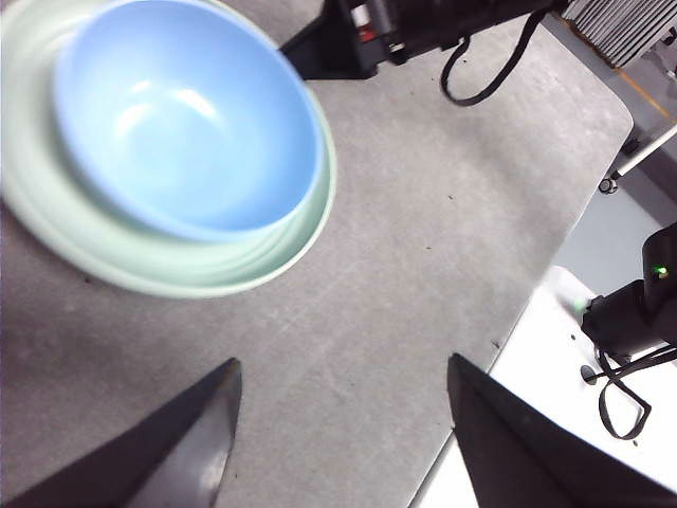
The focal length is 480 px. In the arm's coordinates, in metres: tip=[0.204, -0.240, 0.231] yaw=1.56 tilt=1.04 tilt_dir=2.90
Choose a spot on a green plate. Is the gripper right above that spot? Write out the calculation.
Green plate: pixel (121, 253)
Where the gripper would land: (217, 506)
Error right in the image: about -0.083 m
Error up in the image: about 0.120 m
Image right, in the arm's axes = (cos(yaw), sin(yaw)) = (cos(1.56), sin(1.56)) = (0.011, 1.000)
Image up, in the arm's axes = (-sin(yaw), cos(yaw)) = (-1.000, 0.011)
Move = error right * image right + error up * image up = -0.083 * (0.011, 1.000) + 0.120 * (-1.000, 0.011) = (-0.121, -0.082) m
Target = tip + move = (0.204, -0.240) + (-0.121, -0.082) = (0.083, -0.322) m
Distance to move = sqrt((-0.121)^2 + (-0.082)^2) = 0.146 m
Lined up (within 0.02 m)? 0.146 >= 0.02, so no
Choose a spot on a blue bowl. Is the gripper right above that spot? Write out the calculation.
Blue bowl: pixel (186, 121)
Where the gripper would land: (217, 506)
Error right in the image: about -0.067 m
Error up in the image: about 0.220 m
Image right, in the arm's axes = (cos(yaw), sin(yaw)) = (cos(1.56), sin(1.56)) = (0.011, 1.000)
Image up, in the arm's axes = (-sin(yaw), cos(yaw)) = (-1.000, 0.011)
Move = error right * image right + error up * image up = -0.067 * (0.011, 1.000) + 0.220 * (-1.000, 0.011) = (-0.221, -0.065) m
Target = tip + move = (0.204, -0.240) + (-0.221, -0.065) = (-0.017, -0.305) m
Distance to move = sqrt((-0.221)^2 + (-0.065)^2) = 0.230 m
Lined up (within 0.02 m)? 0.230 >= 0.02, so no
